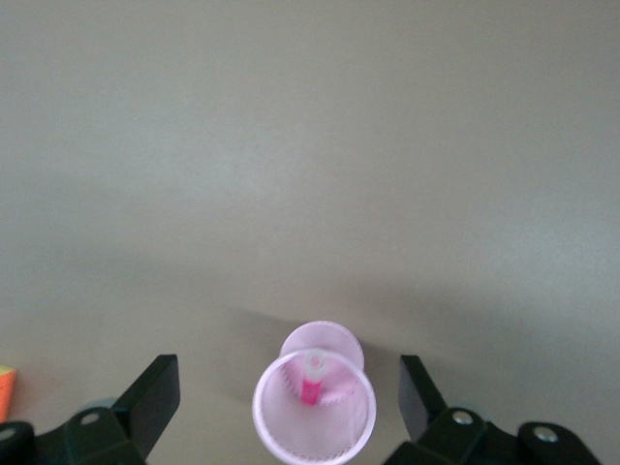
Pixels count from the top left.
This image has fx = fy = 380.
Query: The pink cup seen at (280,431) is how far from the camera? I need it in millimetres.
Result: 292 millimetres
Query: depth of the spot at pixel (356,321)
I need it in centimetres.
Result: 36.5 centimetres
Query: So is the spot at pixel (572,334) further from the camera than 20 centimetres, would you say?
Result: yes
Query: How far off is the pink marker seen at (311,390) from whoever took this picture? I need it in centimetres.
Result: 31.7 centimetres
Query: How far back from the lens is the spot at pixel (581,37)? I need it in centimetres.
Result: 34.5 centimetres
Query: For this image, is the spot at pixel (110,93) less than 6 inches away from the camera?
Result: no
